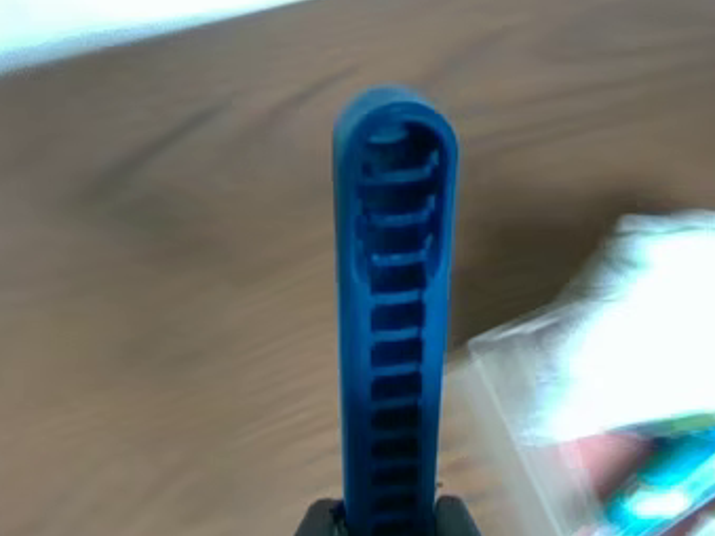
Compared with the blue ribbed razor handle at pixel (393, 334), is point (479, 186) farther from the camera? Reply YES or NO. YES
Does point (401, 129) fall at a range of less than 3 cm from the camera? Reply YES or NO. NO
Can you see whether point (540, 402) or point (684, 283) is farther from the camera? Point (540, 402)
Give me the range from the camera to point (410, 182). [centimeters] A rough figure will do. 6 cm
